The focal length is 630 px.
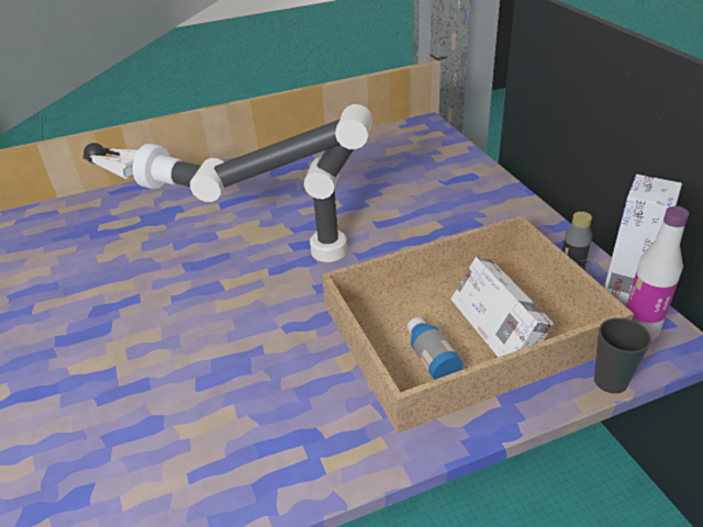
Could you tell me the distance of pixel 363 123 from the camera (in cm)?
103.8

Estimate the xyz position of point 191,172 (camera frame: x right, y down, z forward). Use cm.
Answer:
(-28.0, -15.9, 110.4)

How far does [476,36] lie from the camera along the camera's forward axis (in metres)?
2.131

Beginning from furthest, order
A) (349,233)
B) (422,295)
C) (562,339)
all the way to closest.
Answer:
(349,233), (422,295), (562,339)

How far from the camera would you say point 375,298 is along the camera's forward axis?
1133 millimetres

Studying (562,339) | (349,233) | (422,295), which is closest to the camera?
(562,339)

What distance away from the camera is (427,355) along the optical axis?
0.960m

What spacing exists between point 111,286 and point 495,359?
737 millimetres

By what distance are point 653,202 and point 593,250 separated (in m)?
0.273

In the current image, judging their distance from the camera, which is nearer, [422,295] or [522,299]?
[522,299]

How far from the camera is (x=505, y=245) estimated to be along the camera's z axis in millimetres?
1203

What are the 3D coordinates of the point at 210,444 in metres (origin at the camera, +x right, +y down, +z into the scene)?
(-0.204, 0.261, 0.908)

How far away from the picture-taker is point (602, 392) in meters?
0.943

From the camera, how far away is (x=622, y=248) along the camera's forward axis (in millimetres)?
1015

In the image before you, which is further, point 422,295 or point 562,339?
point 422,295

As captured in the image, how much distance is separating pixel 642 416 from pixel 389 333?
0.920 m

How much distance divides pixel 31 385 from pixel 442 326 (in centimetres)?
67.8

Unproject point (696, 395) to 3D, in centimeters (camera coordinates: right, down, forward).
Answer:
(77.4, 29.7, 141.1)

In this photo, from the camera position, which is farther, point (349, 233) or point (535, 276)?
point (349, 233)

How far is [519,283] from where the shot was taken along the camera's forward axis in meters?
1.143

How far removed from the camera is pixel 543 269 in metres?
1.149

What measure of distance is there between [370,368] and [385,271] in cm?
22.8

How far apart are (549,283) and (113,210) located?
94.9cm
